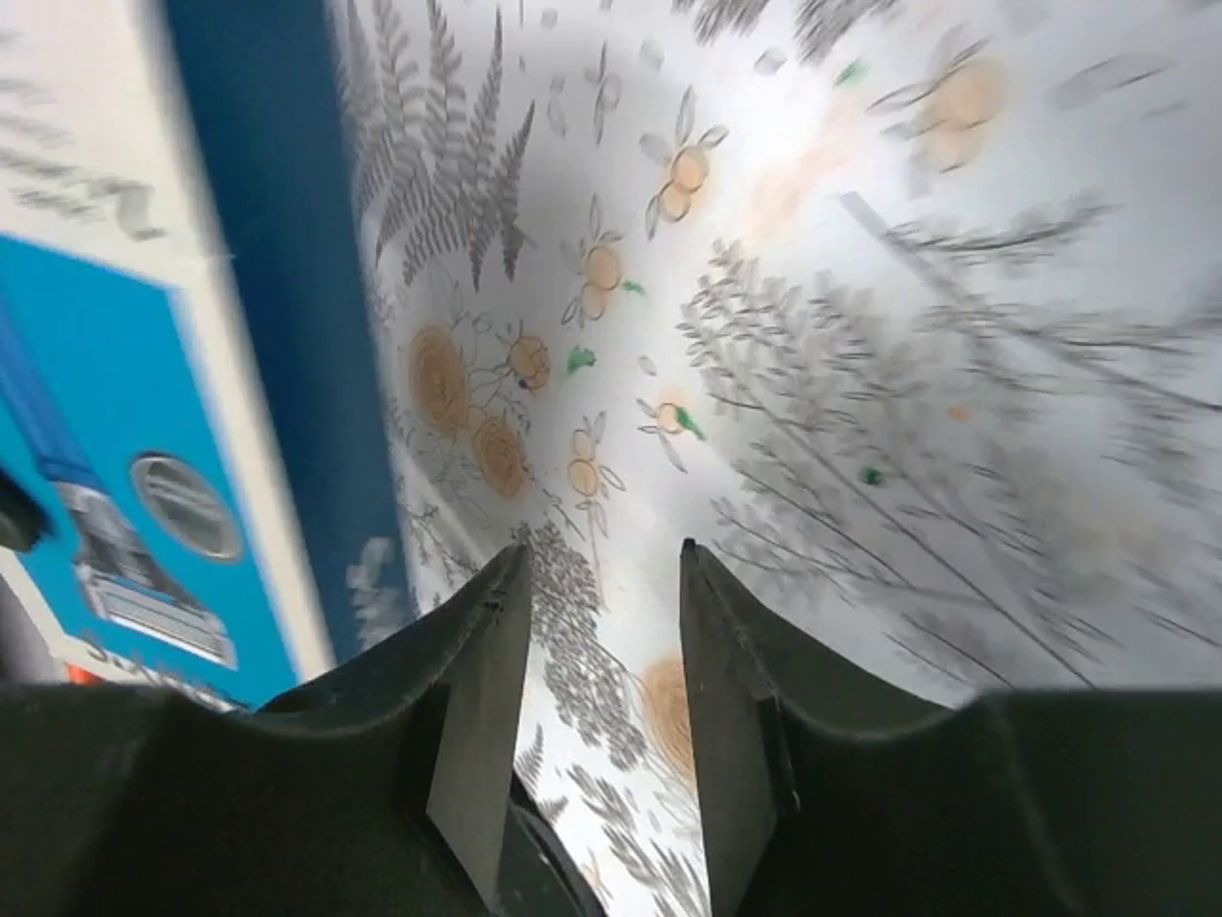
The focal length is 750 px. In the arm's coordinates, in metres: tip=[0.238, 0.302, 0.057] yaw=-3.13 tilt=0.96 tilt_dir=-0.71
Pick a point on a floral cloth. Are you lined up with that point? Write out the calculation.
Floral cloth: at (833, 291)
Going straight down, the gripper lands at: (747, 508)
Gap right in the picture ≈ 0.019 m
Gap up in the picture ≈ 0.051 m
Picture right, in the arm's axes = (cos(yaw), sin(yaw)) = (cos(-3.13), sin(-3.13)) = (-1.000, -0.012)
Picture up, in the arm's axes = (-sin(yaw), cos(yaw)) = (0.012, -1.000)
Move = gap right × picture right + gap up × picture up = 0.019 × (-1.000, -0.012) + 0.051 × (0.012, -1.000) = (-0.018, -0.051) m
Goal = tip + move = (0.238, 0.302) + (-0.018, -0.051) = (0.220, 0.251) m
Distance to move = √((-0.018)² + (-0.051)²) = 0.054 m
Lined up (within 0.02 m)? 0.054 ≥ 0.02, so no
